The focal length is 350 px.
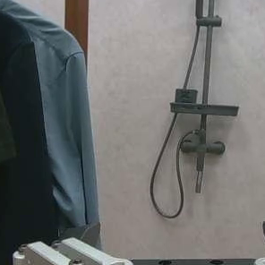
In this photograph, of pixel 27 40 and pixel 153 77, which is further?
pixel 153 77

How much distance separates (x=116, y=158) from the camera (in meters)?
1.65

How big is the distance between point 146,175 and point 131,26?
2.217 feet

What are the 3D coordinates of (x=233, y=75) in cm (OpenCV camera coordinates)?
(43.6, -24.6, 150.8)

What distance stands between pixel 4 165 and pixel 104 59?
4.097ft

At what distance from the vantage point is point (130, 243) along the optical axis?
1650 millimetres

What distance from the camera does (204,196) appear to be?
1558 mm

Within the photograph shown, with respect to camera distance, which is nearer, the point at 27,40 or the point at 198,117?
the point at 27,40

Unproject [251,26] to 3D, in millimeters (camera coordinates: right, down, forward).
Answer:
(505, -451, 1481)

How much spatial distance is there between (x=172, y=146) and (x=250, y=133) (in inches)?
13.63

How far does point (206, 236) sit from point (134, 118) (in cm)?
62.8

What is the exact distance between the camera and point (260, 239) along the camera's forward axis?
150.8cm

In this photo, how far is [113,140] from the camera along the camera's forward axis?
1648 mm

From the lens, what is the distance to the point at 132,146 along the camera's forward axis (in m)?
1.63

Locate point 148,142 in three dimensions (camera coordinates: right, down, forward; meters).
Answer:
(0.077, 0.048, 1.608)

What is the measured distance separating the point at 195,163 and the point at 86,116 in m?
1.09

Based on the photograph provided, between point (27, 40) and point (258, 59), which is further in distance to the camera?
point (258, 59)

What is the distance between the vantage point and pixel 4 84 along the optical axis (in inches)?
17.79

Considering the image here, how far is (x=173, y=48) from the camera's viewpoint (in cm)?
156.3

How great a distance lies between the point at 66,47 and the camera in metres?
0.54

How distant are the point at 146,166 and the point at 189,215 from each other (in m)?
0.29
